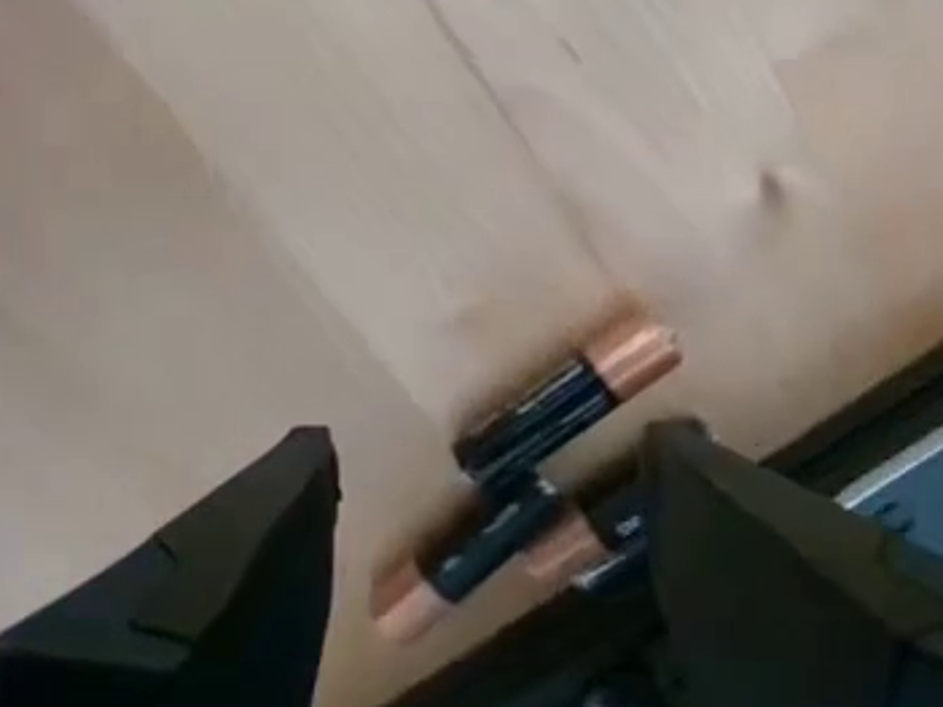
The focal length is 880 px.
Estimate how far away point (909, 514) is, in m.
0.182
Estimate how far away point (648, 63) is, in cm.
16.0
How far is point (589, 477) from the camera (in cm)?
19.3
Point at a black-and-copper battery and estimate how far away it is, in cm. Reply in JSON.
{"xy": [630, 356], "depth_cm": 17.8}
